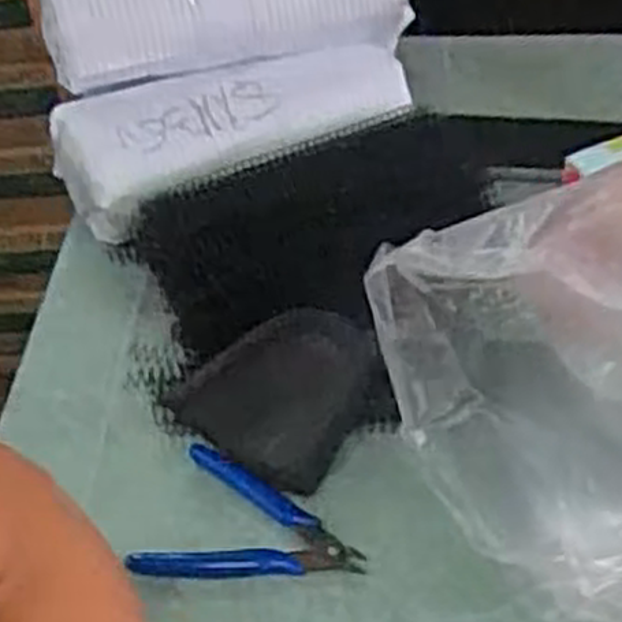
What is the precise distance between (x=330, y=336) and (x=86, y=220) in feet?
0.800

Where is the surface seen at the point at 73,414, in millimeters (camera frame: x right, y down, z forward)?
(-151, 66, 693)

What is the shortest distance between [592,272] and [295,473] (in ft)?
0.800

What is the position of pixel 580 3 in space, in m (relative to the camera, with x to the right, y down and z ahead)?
(0.402, -0.459, 1.605)

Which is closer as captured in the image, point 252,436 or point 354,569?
point 354,569

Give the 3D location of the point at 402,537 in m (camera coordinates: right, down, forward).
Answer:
(0.051, 0.126, 0.599)

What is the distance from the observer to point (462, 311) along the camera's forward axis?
20.31 inches

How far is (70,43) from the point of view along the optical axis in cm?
82.3

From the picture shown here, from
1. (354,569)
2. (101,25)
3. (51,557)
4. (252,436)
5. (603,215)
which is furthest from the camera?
(101,25)

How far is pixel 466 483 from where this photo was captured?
48.1 centimetres

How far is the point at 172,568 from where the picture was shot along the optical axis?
0.586 metres

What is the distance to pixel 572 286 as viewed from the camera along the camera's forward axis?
0.465 m

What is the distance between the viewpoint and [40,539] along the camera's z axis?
0.346 m

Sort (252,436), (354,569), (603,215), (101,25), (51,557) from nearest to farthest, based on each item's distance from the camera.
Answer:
(51,557) < (603,215) < (354,569) < (252,436) < (101,25)

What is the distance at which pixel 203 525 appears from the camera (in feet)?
1.989

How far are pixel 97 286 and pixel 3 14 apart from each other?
83.6 cm

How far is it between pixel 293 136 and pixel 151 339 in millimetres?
207

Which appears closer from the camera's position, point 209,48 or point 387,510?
point 387,510

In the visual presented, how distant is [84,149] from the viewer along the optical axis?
2.561 ft

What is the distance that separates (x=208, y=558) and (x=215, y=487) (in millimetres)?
56

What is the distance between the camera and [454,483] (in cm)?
47.7

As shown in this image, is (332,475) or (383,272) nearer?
(383,272)

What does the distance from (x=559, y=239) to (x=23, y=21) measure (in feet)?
3.931
